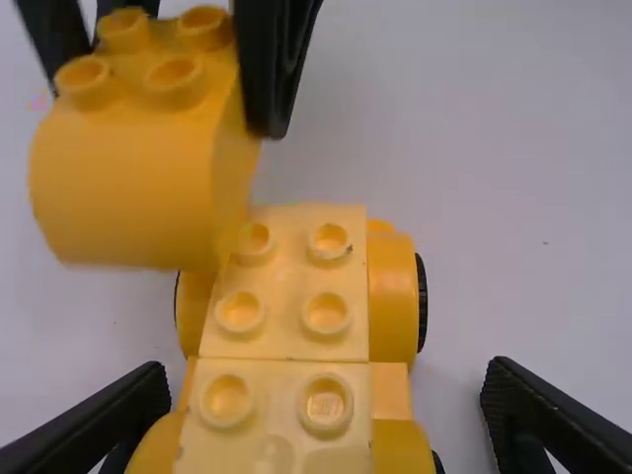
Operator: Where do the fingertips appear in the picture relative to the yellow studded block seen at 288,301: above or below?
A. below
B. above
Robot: A.
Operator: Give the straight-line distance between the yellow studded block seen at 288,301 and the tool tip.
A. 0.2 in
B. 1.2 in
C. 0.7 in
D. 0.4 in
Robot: B.
